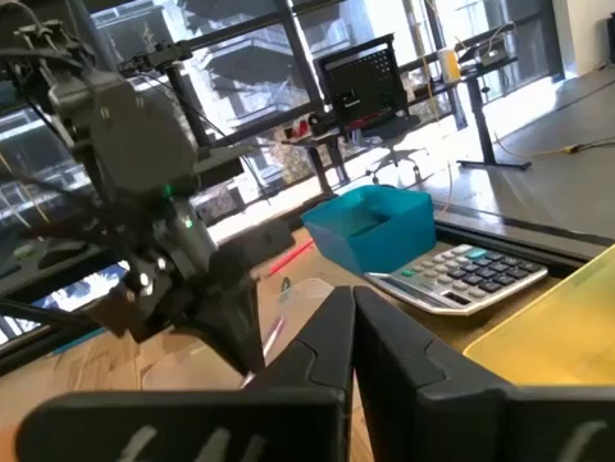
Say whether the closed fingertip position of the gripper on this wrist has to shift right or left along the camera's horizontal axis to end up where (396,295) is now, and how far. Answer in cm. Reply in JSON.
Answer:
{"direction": "right", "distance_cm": 7.3}

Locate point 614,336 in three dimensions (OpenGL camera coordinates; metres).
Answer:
(0.228, -0.079, -0.300)

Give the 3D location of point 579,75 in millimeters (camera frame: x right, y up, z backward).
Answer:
(2978, 1704, -4431)

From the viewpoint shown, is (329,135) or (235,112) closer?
(329,135)

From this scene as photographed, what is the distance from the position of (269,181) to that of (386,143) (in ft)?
3.452

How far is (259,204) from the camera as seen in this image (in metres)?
3.613

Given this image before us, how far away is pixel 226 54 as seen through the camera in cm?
344.4

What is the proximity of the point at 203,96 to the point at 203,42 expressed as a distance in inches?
16.59

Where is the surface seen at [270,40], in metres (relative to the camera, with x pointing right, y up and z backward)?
(-0.306, 1.608, -3.505)

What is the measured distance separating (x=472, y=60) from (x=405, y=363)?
3.078m

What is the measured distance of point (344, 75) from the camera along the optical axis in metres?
2.332

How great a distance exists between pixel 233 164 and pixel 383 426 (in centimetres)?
110.0

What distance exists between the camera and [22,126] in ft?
9.919

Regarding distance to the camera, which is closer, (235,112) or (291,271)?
(291,271)

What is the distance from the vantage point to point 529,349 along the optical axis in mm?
306

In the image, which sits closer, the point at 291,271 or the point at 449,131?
the point at 291,271

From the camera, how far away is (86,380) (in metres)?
0.546

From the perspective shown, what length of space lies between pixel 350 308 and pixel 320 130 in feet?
8.335

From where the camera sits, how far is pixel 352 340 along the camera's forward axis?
77mm

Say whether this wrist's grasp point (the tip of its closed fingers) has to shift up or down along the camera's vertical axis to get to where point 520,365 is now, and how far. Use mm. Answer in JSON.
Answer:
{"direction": "down", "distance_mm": 82}

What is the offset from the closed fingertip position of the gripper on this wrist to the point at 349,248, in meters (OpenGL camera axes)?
(0.038, -0.003, -0.400)

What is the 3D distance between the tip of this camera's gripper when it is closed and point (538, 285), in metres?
0.343

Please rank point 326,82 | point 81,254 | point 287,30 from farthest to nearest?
1. point 287,30
2. point 326,82
3. point 81,254

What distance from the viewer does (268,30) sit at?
3483mm

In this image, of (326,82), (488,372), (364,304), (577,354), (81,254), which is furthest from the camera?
(326,82)

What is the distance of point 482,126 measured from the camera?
121.80 inches

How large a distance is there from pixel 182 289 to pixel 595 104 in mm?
4349
